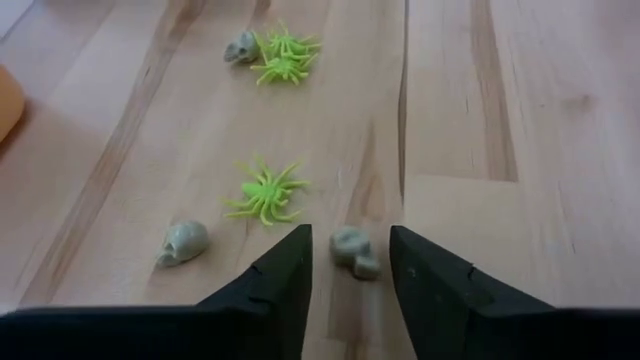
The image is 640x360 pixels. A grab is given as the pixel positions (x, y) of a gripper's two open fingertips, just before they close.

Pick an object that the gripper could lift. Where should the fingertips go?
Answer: [[166, 212], [205, 281]]

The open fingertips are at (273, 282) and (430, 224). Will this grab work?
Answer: Yes

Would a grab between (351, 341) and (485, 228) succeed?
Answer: No

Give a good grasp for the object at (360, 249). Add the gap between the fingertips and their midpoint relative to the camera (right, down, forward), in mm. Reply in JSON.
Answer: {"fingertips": [[318, 289], [389, 224]], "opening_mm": 34, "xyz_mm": [11, 25, 111]}

